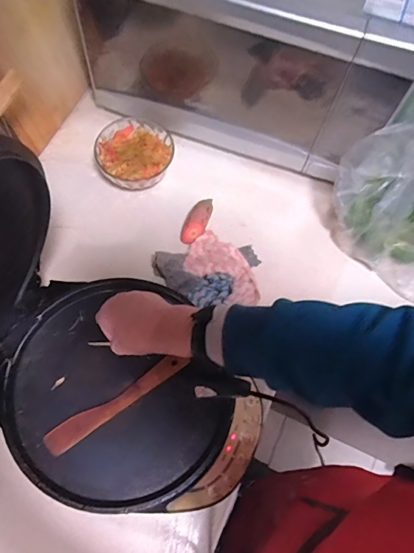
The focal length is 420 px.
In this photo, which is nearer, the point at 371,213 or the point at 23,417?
the point at 23,417

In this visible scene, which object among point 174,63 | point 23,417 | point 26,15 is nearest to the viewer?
point 23,417

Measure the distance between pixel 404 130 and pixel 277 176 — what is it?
22.6 cm

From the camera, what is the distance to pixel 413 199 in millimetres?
659

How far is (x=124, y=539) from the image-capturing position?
1.616ft

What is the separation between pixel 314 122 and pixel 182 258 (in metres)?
0.267

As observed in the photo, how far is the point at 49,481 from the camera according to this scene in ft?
1.495

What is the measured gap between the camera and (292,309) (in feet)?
1.293

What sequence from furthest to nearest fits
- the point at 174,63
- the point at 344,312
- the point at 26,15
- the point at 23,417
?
the point at 174,63, the point at 26,15, the point at 23,417, the point at 344,312

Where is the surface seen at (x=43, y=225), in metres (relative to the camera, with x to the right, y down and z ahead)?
(-0.189, -0.057, 0.475)

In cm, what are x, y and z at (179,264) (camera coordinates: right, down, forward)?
(-4.1, -1.6, 61.0)

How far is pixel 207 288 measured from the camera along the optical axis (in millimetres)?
622

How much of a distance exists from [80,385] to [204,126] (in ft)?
1.478

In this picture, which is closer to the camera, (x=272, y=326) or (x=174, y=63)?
(x=272, y=326)

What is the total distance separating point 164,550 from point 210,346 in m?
0.290

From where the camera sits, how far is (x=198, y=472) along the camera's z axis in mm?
471

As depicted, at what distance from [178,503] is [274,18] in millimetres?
568

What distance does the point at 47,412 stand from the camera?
491 mm

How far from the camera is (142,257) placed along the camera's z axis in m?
0.670

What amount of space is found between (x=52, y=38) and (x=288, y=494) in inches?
30.16

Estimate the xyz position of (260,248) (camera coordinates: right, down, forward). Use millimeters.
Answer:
(82, -43, 674)

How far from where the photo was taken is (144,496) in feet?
1.512

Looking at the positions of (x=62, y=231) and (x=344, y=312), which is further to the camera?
(x=62, y=231)
